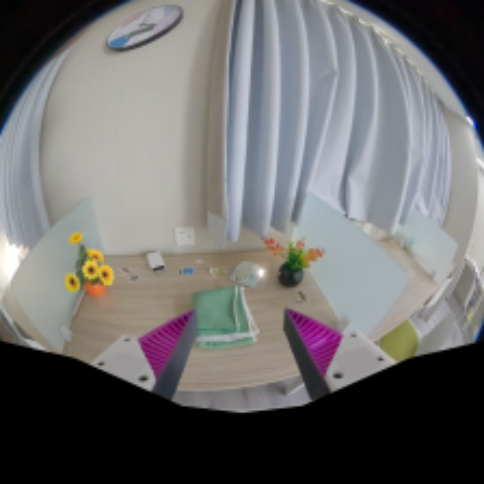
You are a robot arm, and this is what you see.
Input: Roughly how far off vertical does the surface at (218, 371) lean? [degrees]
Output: 90
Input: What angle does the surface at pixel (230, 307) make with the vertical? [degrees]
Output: 87
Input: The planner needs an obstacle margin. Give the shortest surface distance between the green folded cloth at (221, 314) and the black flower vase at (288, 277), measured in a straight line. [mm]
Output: 184
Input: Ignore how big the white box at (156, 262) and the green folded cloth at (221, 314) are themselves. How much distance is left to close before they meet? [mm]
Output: 227
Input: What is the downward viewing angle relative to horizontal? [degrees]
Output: 32
